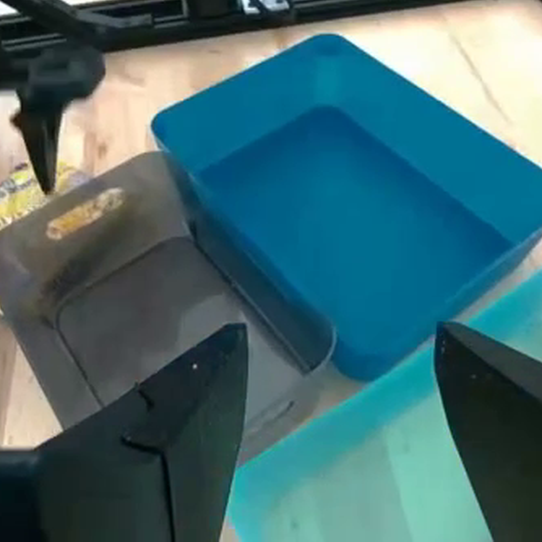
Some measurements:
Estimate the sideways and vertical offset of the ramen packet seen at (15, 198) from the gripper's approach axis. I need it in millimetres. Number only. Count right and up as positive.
-211, -41

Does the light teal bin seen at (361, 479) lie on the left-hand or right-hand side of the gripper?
right

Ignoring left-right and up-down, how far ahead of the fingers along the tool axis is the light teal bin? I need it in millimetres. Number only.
140

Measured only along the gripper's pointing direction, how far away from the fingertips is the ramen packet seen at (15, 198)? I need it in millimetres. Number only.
273

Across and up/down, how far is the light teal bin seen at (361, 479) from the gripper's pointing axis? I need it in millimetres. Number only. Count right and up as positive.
30, -172

